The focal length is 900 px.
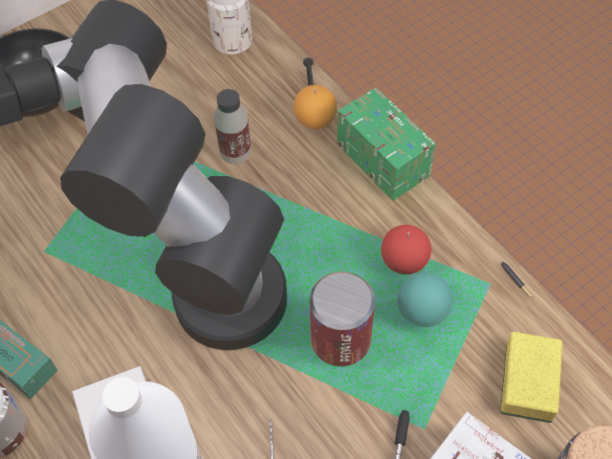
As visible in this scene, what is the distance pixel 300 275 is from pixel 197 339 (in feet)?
0.516

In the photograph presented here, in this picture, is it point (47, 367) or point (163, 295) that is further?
point (163, 295)

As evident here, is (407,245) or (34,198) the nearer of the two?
(407,245)

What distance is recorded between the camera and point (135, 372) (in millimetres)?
1042

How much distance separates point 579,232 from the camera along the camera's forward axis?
6.991ft

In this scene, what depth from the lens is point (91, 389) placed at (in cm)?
103.2

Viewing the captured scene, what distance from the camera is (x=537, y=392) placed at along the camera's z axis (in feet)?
3.356

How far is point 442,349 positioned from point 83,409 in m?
0.430

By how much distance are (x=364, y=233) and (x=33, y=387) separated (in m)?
0.456

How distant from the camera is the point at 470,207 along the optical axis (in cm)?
217.4

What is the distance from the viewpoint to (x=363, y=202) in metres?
1.209

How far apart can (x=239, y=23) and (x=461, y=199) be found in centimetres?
103.2

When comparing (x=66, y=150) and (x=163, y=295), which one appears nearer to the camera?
(x=163, y=295)

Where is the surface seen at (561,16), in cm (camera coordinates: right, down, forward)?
(71.7, -59.6, 250.8)

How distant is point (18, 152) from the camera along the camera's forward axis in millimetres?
1265

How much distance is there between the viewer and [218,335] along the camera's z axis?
3.507ft

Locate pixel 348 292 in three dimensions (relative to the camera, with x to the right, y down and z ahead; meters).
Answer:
(0.048, 0.071, 1.012)
